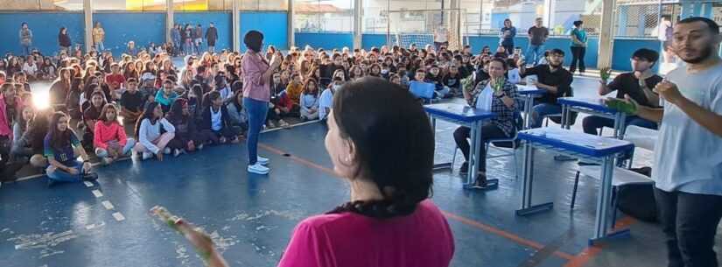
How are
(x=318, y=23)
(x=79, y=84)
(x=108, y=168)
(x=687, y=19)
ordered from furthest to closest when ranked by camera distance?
(x=318, y=23)
(x=79, y=84)
(x=108, y=168)
(x=687, y=19)

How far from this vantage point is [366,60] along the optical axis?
12.5 metres

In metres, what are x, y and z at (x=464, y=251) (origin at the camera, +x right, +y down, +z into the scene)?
(0.74, 0.85, 4.19)

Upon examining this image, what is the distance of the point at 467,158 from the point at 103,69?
9232 millimetres

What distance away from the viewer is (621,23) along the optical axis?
18.5 m

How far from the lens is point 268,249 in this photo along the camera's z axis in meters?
4.21

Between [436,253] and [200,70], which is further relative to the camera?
[200,70]

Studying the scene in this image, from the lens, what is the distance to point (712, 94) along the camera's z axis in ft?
8.91

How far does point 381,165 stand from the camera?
3.69ft

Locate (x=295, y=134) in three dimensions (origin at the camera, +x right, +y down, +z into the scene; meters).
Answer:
(-0.95, 0.01, 8.45)

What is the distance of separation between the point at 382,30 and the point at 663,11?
43.1 ft

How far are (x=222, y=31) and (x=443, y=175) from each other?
21.3 meters

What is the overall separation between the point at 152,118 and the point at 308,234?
6533 millimetres

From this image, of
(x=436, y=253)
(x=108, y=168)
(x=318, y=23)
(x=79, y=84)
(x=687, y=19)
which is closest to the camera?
(x=436, y=253)

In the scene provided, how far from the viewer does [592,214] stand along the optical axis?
503cm

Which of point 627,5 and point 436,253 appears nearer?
point 436,253

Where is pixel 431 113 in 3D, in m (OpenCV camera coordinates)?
(0.72, -0.20, 5.93)

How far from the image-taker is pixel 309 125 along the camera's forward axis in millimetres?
9133

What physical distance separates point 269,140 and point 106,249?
12.9 feet

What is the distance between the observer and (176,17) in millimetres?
23984

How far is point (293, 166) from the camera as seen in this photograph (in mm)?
6551

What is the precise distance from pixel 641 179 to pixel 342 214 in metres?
3.92

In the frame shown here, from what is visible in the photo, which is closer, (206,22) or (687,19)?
(687,19)
